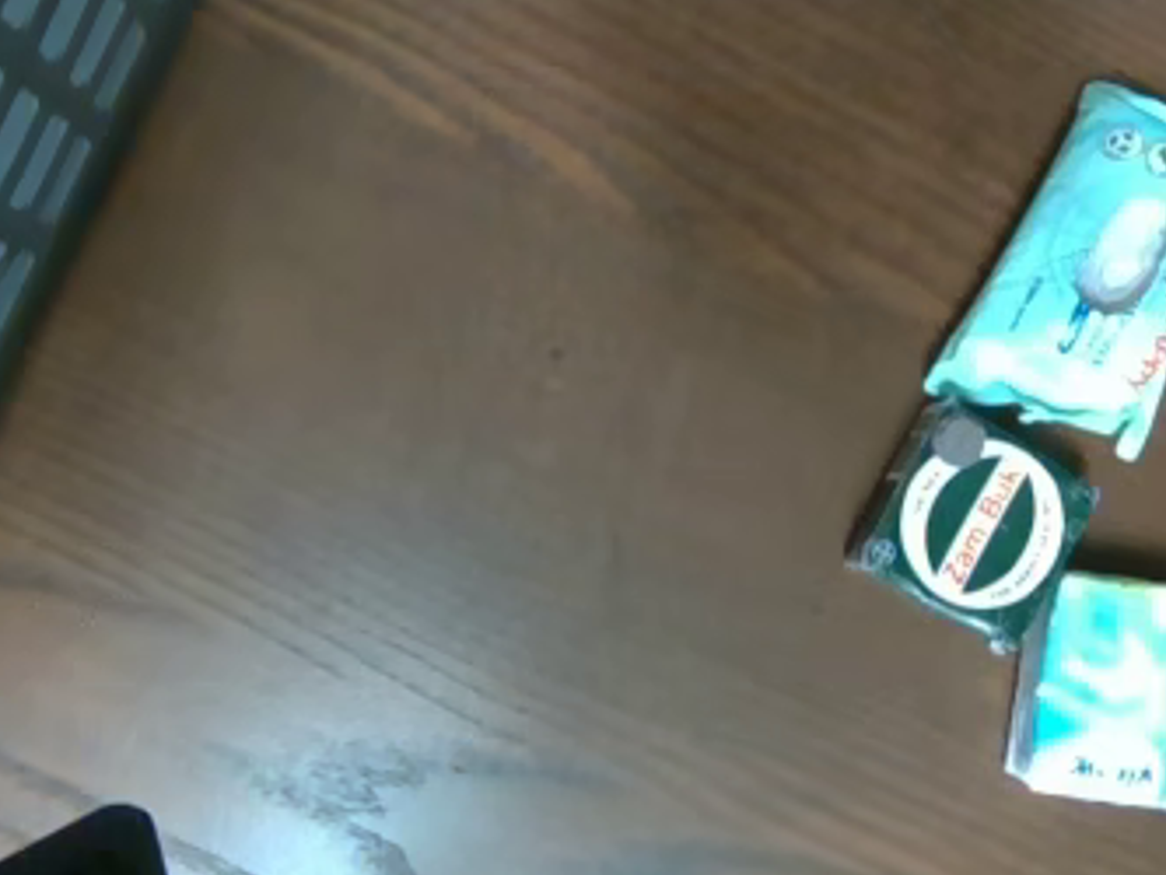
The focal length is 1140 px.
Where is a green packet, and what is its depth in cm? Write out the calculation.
Location: (982, 509)
Edges: (886, 472), (1058, 573)
Span in the image = √((1058 - 886)² + (573 - 472)²) = 199 px
Physical span ≈ 6.7 cm
Depth = focal length · physical span / span in the image = 1140 · 6.7 / 199 = 38.4 cm
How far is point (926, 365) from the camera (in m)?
0.40
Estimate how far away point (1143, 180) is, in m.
0.38
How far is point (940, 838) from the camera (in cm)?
40.0
